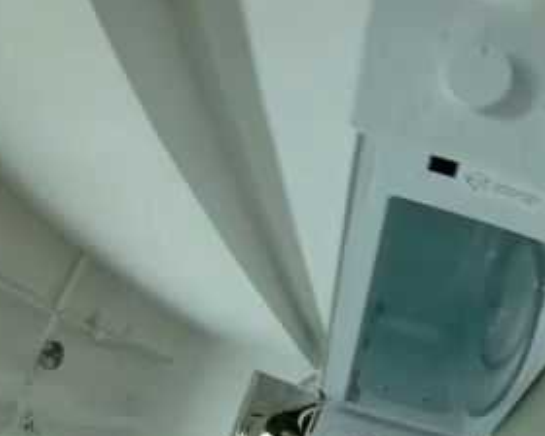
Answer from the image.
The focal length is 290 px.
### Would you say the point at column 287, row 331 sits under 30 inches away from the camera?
no

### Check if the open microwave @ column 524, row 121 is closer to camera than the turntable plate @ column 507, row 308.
yes

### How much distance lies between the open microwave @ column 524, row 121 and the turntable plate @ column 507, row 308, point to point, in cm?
approximately 27.7 centimeters

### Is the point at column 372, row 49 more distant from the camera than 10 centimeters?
yes

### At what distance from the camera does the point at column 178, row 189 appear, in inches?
approximately 31.3 inches

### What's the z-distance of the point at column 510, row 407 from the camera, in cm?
approximately 20.9 centimeters

